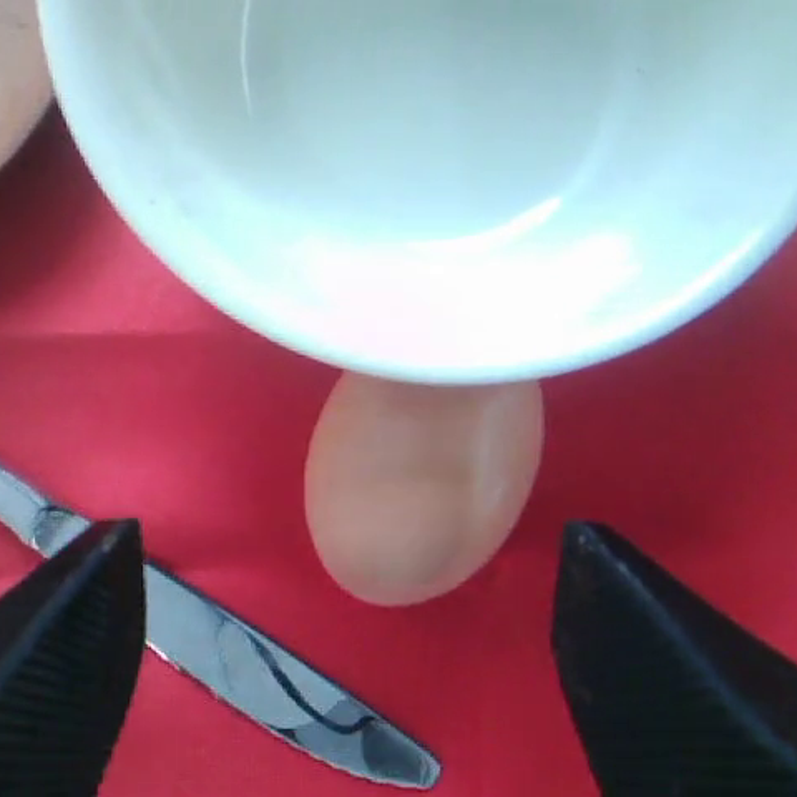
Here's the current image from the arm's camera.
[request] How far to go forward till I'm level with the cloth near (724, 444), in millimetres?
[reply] 55 millimeters
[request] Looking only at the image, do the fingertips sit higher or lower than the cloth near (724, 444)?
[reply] lower
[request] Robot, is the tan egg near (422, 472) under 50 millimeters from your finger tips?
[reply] yes
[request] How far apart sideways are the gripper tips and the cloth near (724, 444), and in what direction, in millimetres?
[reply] 78 millimeters to the right
